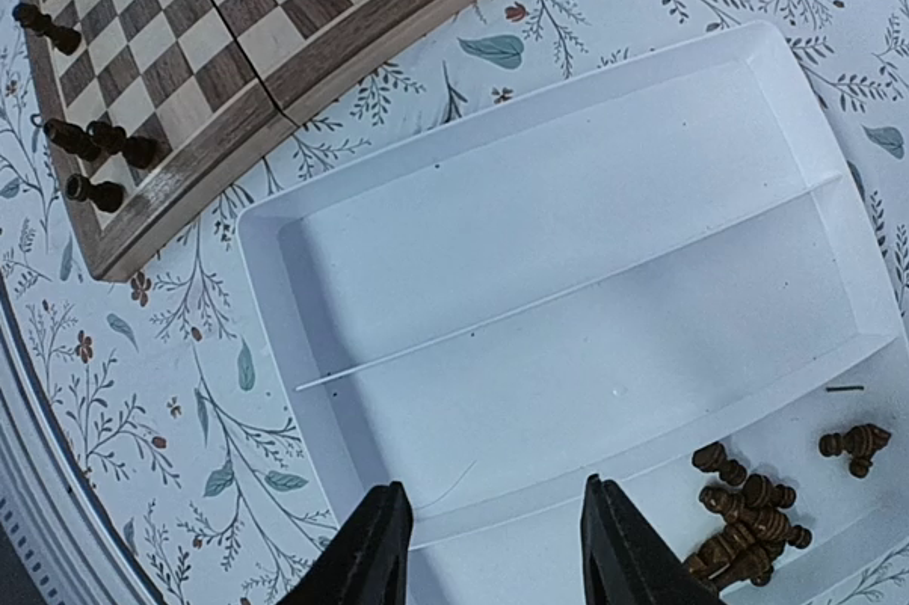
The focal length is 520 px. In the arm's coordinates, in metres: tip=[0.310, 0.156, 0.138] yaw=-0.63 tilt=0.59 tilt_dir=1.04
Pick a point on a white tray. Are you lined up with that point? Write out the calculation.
White tray: at (615, 272)
Spot straight below the gripper: (510, 401)
Gap right in the image: about 0.048 m
Gap up in the image: about 0.056 m
Image right, in the arm's axes = (cos(yaw), sin(yaw)) = (cos(-0.63), sin(-0.63)) = (0.808, -0.589)
Image up, in the arm's axes = (-sin(yaw), cos(yaw)) = (0.589, 0.808)
Move = gap right * image right + gap up * image up = 0.048 * (0.808, -0.589) + 0.056 * (0.589, 0.808) = (0.072, 0.017) m
New position = tip + move = (0.310, 0.156) + (0.072, 0.017) = (0.382, 0.173) m
Distance to move = sqrt(0.072^2 + 0.017^2) = 0.074 m
Lined up (within 0.02 m)? 0.074 >= 0.02, so no
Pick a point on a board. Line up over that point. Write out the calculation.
Board: at (219, 23)
Spot straight below the gripper: (510, 401)
Gap right in the image: about -0.147 m
Gap up in the image: about 0.192 m
Image right, in the arm's axes = (cos(yaw), sin(yaw)) = (cos(-0.63), sin(-0.63)) = (0.808, -0.589)
Image up, in the arm's axes = (-sin(yaw), cos(yaw)) = (0.589, 0.808)
Move = gap right * image right + gap up * image up = -0.147 * (0.808, -0.589) + 0.192 * (0.589, 0.808) = (-0.006, 0.242) m
New position = tip + move = (0.310, 0.156) + (-0.006, 0.242) = (0.304, 0.398) m
Distance to move = sqrt((-0.006)^2 + 0.242^2) = 0.242 m
Lined up before the move (within 0.02 m)? 0.242 >= 0.02, so no
